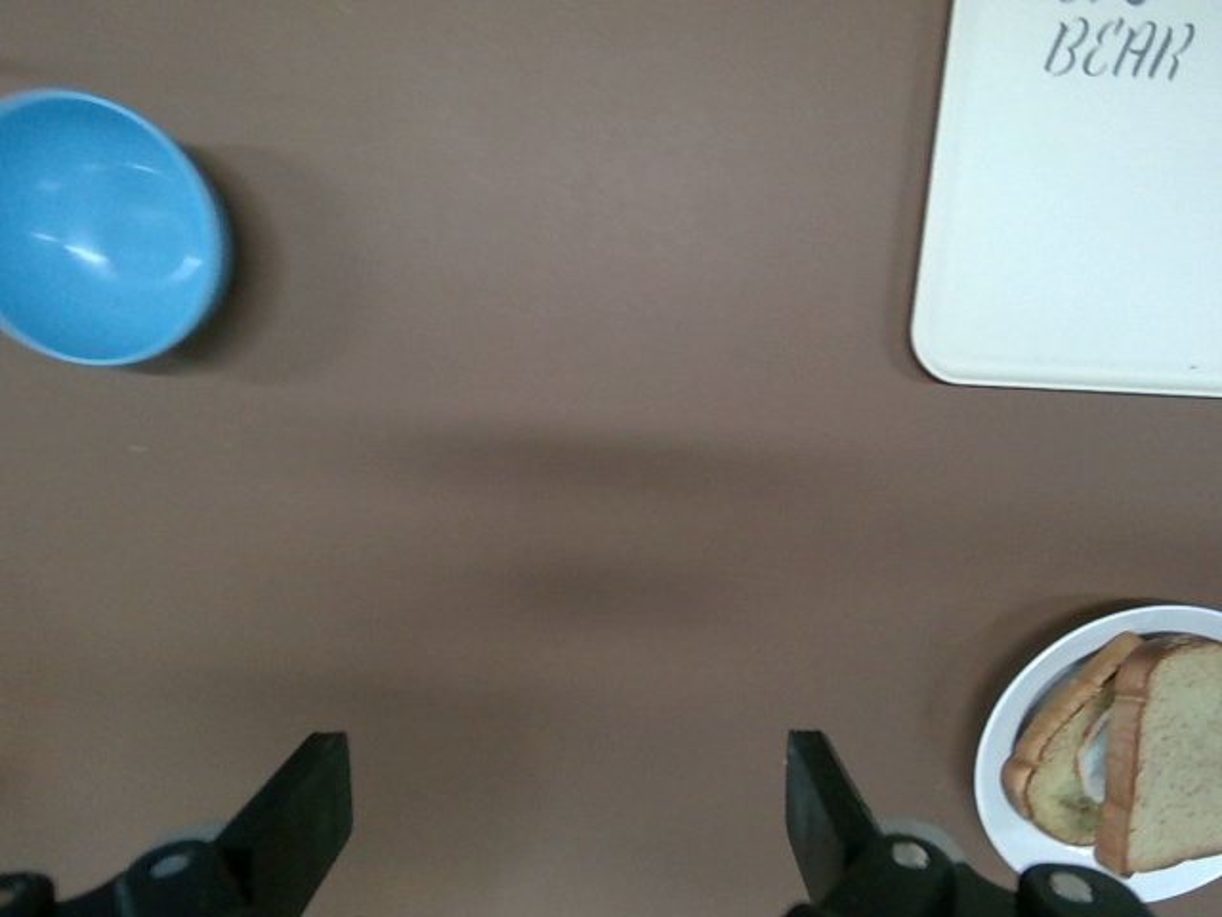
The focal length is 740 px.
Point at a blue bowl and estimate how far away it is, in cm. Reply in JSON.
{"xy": [111, 224], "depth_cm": 41.0}
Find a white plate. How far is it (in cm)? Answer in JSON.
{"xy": [1020, 841], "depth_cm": 49.9}
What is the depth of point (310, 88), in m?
0.413
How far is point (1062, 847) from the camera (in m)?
0.508
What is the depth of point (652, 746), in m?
0.500
